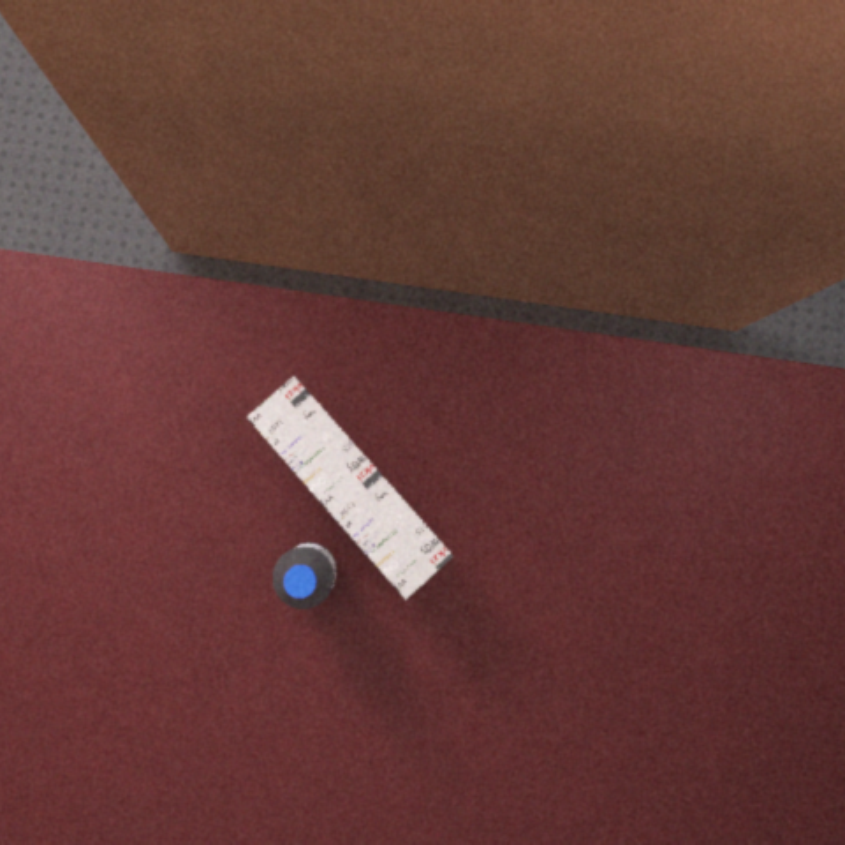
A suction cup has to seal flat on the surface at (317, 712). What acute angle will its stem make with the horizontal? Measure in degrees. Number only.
90
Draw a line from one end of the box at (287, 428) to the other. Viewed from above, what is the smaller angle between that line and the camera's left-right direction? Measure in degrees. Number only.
48
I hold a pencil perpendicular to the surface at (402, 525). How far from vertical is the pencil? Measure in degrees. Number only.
0
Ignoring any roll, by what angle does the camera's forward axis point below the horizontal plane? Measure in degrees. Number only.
82
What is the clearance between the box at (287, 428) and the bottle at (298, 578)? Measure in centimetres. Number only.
3.2
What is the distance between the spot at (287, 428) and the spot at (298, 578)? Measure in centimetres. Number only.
15.2
